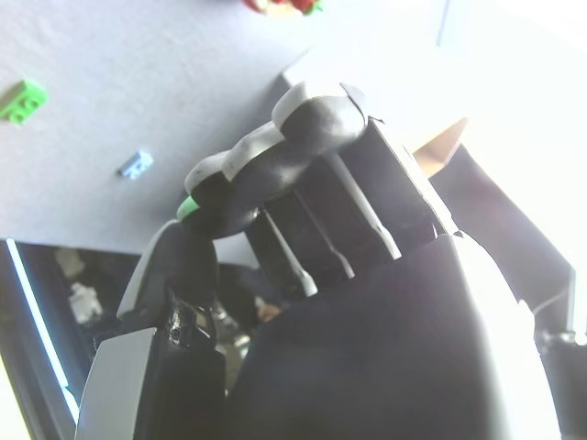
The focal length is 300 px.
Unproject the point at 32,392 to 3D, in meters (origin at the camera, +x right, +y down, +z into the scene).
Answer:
(-0.429, 0.242, 0.446)

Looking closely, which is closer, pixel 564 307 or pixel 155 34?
pixel 155 34

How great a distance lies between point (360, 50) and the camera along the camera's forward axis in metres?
0.328

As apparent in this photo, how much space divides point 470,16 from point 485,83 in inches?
4.29

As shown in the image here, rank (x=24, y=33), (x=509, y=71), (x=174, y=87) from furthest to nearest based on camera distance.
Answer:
(x=509, y=71) → (x=174, y=87) → (x=24, y=33)

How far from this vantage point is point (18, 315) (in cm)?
49.8

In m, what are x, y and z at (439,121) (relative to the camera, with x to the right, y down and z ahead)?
(0.123, -0.110, 0.295)

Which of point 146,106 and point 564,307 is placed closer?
point 146,106

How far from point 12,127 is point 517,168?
700mm

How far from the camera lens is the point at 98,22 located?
0.689 feet

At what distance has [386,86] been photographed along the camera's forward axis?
1.029ft

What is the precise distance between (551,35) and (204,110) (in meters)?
0.446

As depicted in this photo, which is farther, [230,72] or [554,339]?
[554,339]

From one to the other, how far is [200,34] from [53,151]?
171 millimetres

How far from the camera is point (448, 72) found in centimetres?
30.5

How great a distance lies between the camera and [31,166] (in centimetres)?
27.1

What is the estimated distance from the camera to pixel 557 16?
36.0cm

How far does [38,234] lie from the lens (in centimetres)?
34.4

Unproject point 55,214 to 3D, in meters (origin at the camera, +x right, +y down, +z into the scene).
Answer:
(-0.290, -0.021, 0.335)

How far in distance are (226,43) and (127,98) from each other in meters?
0.103

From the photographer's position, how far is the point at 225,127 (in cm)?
37.4

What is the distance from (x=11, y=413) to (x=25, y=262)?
280 mm

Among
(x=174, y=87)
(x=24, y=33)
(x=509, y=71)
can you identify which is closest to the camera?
(x=24, y=33)
